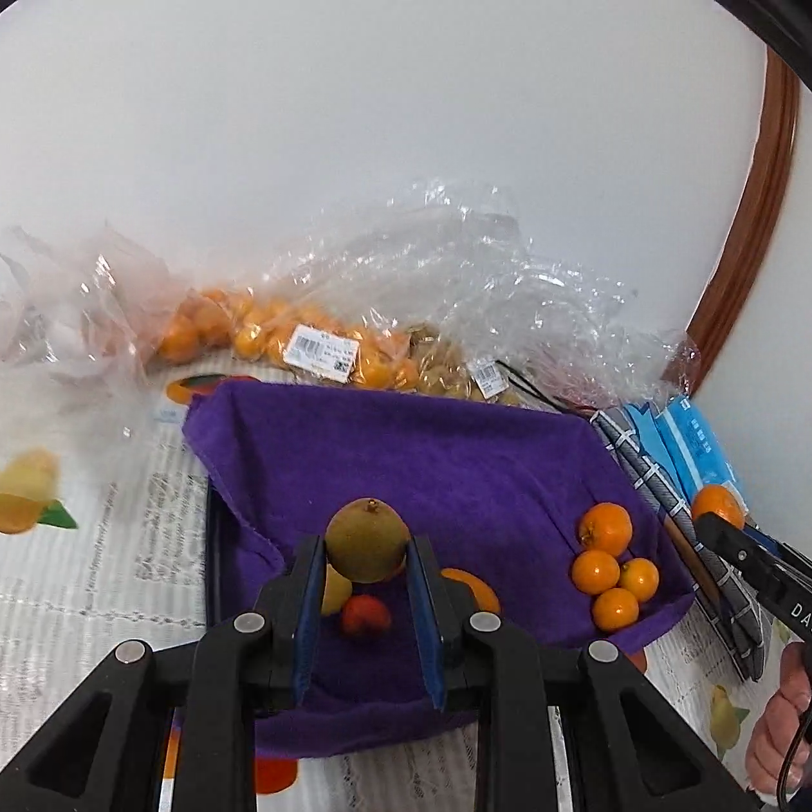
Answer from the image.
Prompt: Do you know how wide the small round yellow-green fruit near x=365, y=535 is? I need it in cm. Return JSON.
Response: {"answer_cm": 2.6}

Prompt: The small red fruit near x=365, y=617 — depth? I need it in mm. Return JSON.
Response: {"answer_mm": 171}

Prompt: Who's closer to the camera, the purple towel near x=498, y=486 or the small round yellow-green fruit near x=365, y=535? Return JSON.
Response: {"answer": "small round yellow-green fruit"}

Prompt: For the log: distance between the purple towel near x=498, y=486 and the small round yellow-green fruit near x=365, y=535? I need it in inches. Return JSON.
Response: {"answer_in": 7.9}

